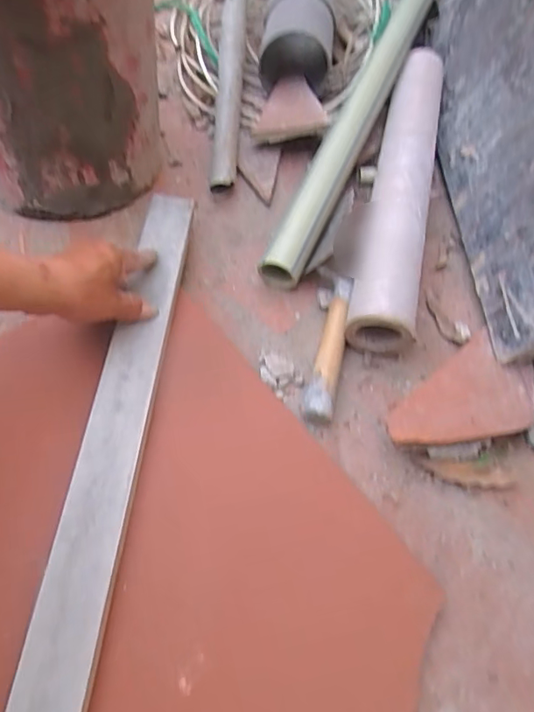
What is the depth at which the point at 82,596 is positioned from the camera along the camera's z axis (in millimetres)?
384

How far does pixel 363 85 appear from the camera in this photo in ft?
2.374

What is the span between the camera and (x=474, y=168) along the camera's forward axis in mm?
678

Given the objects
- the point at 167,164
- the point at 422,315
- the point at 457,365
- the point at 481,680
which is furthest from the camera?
the point at 167,164

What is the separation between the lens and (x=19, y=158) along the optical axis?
0.540m

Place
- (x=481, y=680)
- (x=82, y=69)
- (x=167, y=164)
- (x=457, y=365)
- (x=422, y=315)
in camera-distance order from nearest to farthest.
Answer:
(x=481, y=680) < (x=82, y=69) < (x=457, y=365) < (x=422, y=315) < (x=167, y=164)

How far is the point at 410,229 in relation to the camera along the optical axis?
57.8 centimetres

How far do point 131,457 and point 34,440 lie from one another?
0.090 metres

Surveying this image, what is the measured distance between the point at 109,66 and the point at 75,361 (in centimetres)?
29.7

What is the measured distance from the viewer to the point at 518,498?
49.7 centimetres

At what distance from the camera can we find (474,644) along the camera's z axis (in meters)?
0.429

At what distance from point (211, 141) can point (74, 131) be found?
26.0cm

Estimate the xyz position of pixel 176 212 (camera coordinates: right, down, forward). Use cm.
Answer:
(-10.6, -16.7, 58.7)

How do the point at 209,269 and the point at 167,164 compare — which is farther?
the point at 167,164

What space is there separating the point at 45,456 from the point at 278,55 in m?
0.674

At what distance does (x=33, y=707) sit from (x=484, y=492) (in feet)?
1.375

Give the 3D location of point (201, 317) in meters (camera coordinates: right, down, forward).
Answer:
(-0.075, -0.045, 0.579)

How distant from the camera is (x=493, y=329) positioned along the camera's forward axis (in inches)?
22.68

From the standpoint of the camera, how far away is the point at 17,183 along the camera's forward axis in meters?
0.580

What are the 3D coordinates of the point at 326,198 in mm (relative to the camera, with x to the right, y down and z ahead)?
(75, -198, 631)

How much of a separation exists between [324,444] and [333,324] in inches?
5.29

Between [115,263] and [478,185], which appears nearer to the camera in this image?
[115,263]

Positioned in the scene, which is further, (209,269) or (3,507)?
(209,269)
